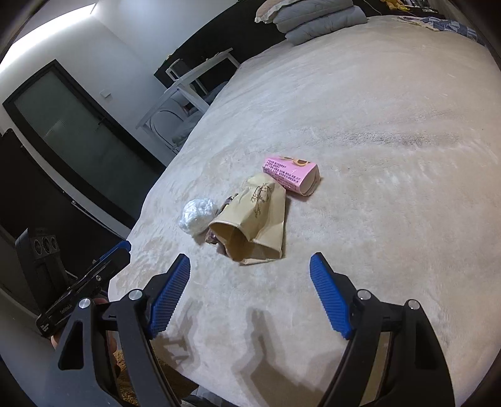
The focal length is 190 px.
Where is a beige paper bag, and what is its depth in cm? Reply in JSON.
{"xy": [249, 226], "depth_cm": 16.9}
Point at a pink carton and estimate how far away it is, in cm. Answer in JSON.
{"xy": [298, 175], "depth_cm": 19.2}
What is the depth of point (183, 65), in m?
1.411
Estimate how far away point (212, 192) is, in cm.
32.0
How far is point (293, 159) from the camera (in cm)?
21.3
